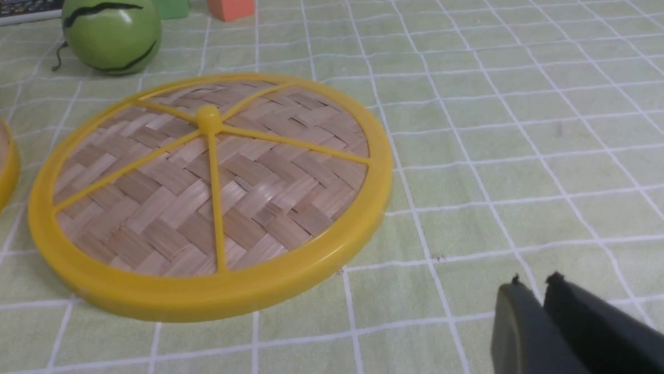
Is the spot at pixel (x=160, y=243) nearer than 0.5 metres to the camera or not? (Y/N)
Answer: Y
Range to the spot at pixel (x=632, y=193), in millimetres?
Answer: ~324 millimetres
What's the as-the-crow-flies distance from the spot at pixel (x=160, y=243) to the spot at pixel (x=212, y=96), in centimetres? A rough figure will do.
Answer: ~14 centimetres
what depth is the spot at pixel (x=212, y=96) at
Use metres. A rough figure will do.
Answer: ~0.37 metres
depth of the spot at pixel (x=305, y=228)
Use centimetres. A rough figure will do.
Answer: ~28 centimetres
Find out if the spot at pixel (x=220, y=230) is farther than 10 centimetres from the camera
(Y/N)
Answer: Y
